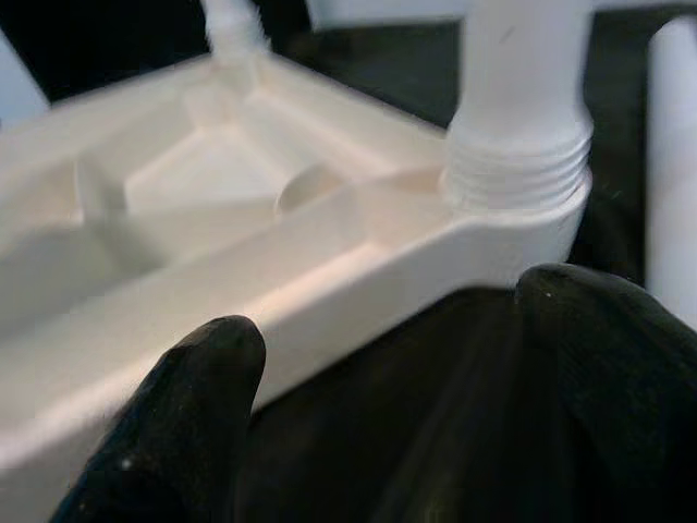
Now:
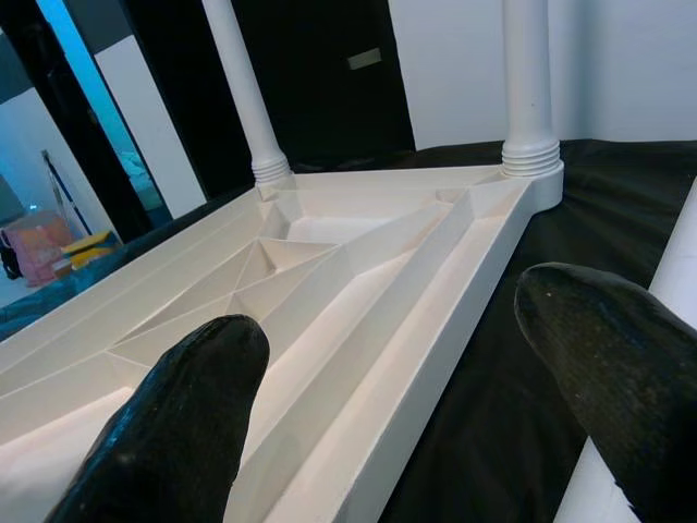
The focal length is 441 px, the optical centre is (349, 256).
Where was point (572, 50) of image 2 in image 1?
out of view
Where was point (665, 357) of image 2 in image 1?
on the gripper
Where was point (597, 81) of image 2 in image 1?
out of view
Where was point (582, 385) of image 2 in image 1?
on the gripper
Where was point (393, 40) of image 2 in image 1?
out of view
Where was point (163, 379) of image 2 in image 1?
on the gripper
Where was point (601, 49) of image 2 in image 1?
out of view
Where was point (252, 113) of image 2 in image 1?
out of view
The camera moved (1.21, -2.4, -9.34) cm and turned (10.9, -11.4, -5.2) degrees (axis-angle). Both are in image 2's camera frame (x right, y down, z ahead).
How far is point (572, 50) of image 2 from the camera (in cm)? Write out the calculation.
Same point in image 1: out of view, so can't triangulate
Depth by eye ≈ 51.2 cm
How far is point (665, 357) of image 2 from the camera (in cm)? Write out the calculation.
Same point in image 1: it moves with the camera, so can't triangulate
Depth by eye ≈ 6.3 cm
